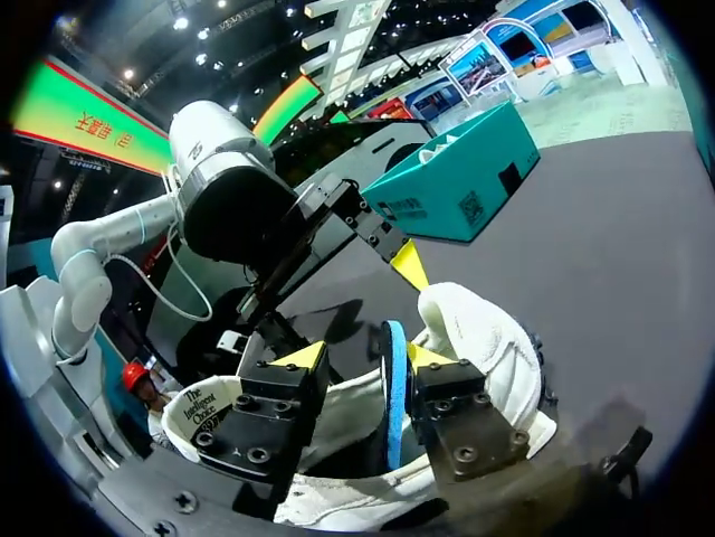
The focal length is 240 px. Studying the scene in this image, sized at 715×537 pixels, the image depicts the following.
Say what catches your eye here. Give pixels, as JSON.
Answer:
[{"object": "insole", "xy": [393, 382]}]

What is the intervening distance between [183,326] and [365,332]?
2898mm

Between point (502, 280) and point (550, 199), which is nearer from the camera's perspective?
point (502, 280)

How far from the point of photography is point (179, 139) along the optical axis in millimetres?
188

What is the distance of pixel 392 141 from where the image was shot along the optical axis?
2550mm

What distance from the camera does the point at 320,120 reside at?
6.107 meters

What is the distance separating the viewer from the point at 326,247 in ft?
8.476

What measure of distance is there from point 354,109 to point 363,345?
7545 millimetres

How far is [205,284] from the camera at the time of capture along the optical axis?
223.0 centimetres

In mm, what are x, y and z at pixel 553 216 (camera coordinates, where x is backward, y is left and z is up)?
(-237, -260, 55)

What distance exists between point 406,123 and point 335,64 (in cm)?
538.3

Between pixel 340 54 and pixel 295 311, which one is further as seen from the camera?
pixel 340 54

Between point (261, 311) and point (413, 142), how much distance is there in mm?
2946

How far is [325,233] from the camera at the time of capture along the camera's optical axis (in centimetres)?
255.6

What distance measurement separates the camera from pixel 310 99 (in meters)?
5.577

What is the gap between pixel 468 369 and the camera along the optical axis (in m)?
0.076

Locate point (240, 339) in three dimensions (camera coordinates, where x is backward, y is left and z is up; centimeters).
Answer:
(-180.0, 104.6, -71.4)

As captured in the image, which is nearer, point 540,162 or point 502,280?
point 502,280
